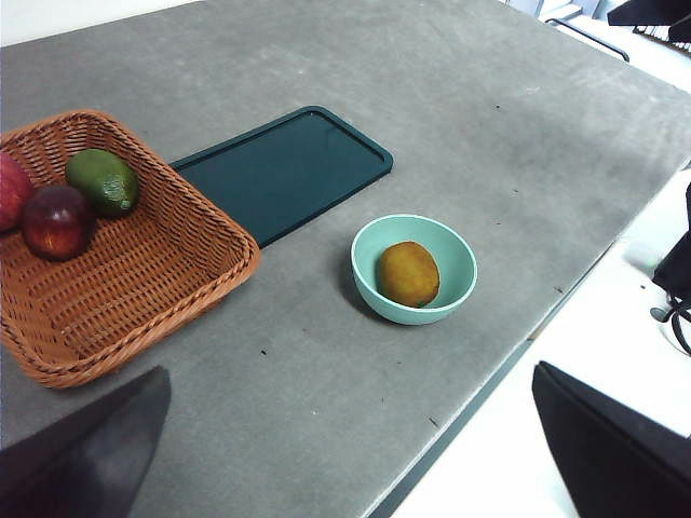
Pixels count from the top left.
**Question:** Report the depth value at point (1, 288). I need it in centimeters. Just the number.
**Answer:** 39.1

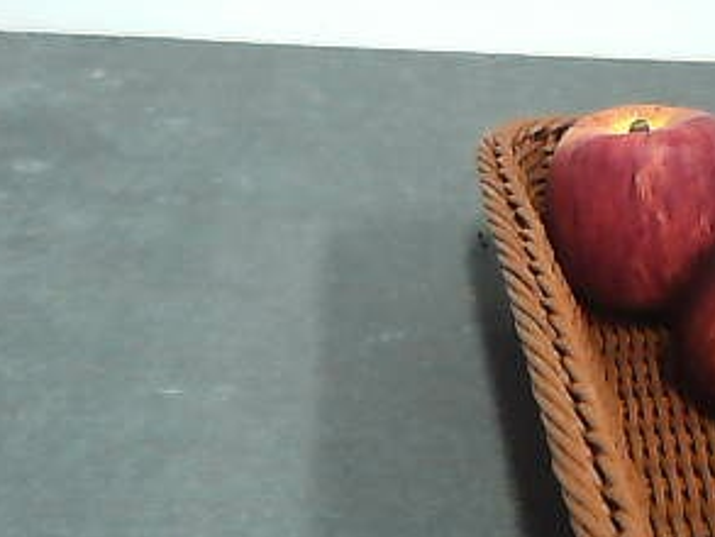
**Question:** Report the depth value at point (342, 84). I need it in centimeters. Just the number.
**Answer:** 65.8

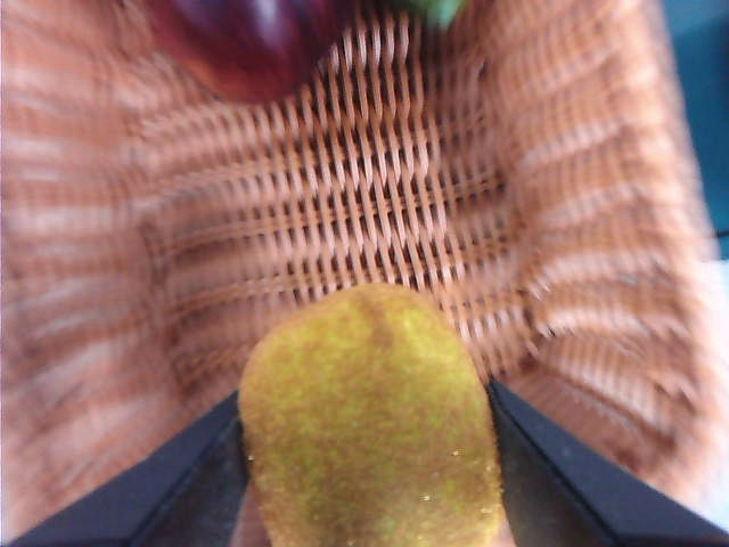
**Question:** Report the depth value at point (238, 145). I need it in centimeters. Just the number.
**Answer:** 19.3

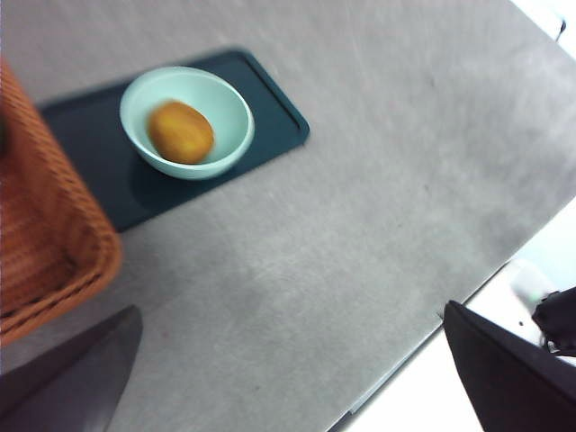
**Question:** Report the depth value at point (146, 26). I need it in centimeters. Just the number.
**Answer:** 51.2

